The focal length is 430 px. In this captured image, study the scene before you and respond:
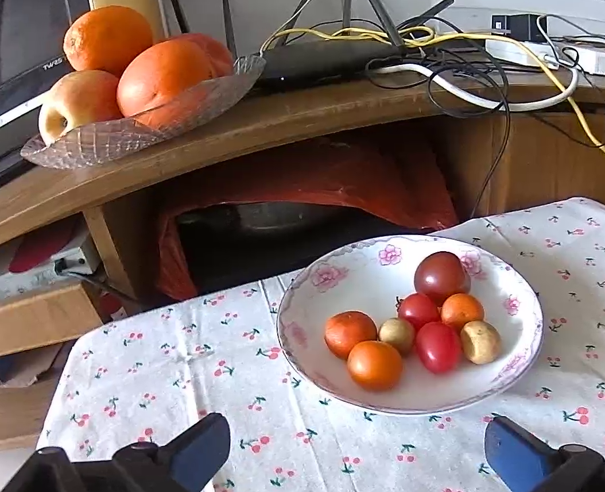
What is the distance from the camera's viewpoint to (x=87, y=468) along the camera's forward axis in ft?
0.264

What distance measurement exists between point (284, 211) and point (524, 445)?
391 mm

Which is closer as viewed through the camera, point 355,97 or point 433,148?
point 355,97

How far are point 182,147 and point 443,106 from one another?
0.729ft

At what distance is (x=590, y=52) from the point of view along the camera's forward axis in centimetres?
43.2

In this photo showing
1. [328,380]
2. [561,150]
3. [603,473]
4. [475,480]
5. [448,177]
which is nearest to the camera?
[603,473]

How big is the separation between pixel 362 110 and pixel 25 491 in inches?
13.56

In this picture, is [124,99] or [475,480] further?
[124,99]

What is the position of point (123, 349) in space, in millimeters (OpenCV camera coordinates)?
(-153, 81, 332)

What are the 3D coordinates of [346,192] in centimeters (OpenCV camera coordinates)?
(4.4, -5.4, 42.7)

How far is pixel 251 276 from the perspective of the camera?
1.475ft

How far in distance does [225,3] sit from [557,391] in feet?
2.220

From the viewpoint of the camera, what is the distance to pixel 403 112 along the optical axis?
1.165 ft

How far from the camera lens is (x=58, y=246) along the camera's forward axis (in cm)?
39.6

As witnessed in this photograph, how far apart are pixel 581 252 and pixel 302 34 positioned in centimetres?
46.1

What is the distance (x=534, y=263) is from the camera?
0.341 m

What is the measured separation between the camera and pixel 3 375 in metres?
0.541

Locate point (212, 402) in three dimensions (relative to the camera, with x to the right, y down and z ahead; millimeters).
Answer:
(-63, 104, 273)

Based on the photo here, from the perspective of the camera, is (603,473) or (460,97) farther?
(460,97)

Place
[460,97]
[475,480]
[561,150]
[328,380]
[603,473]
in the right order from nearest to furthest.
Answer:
1. [603,473]
2. [475,480]
3. [328,380]
4. [460,97]
5. [561,150]

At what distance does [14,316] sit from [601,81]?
27.34 inches

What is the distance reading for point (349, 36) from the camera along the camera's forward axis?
533 millimetres

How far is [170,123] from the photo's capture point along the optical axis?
1.052ft
